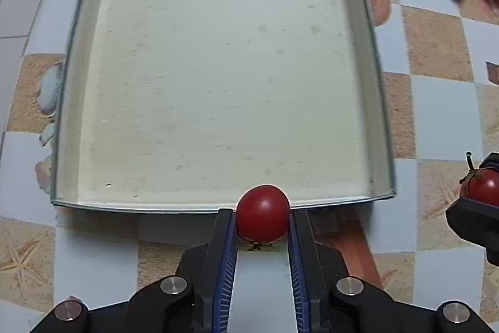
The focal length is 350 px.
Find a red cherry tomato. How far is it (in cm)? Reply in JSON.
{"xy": [264, 208], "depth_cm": 11.7}
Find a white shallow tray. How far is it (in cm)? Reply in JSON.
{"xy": [217, 84], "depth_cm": 24.2}
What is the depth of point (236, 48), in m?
0.249
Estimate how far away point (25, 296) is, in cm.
19.4
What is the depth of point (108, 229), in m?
0.216
